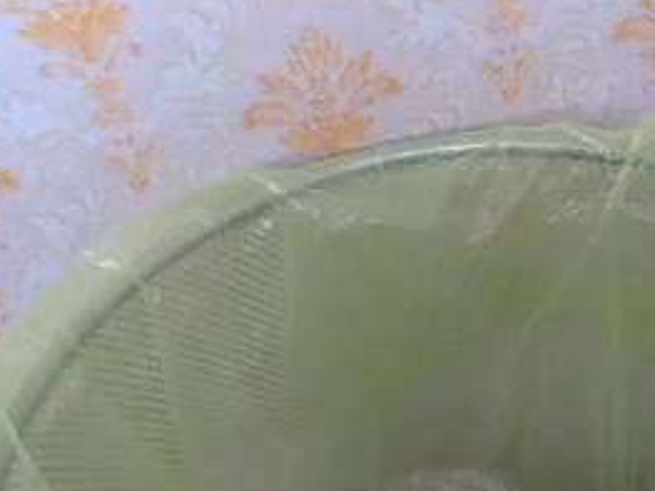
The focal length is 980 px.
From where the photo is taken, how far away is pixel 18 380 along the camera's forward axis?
276mm

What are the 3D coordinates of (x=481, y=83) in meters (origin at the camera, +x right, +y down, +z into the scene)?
(0.059, -0.060, 0.370)

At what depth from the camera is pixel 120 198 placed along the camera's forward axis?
0.375 metres

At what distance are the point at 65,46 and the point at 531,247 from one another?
171 millimetres

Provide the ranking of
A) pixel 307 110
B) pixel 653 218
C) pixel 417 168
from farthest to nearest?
pixel 307 110
pixel 417 168
pixel 653 218

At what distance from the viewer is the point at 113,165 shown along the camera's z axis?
14.42 inches

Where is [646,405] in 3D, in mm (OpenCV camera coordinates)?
(126, 63, 370)

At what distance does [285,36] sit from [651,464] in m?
0.223

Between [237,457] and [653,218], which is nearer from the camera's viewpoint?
[653,218]

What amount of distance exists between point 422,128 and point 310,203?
0.217 ft

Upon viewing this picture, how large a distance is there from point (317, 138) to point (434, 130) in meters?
0.045

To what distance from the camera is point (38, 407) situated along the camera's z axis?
10.81 inches

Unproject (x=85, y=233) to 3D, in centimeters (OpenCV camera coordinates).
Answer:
(-8.9, -0.3, 38.1)

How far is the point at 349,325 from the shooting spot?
1.194ft

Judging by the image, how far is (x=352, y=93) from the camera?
365 millimetres

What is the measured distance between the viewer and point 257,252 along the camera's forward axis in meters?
0.337

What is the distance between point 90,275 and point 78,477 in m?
0.064

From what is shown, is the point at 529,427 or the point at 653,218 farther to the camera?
the point at 529,427

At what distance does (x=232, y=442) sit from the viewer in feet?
1.170

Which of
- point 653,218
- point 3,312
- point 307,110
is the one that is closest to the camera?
point 653,218

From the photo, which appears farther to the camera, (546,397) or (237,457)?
(546,397)

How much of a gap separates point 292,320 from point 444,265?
58mm

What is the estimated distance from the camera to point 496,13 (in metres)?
0.355
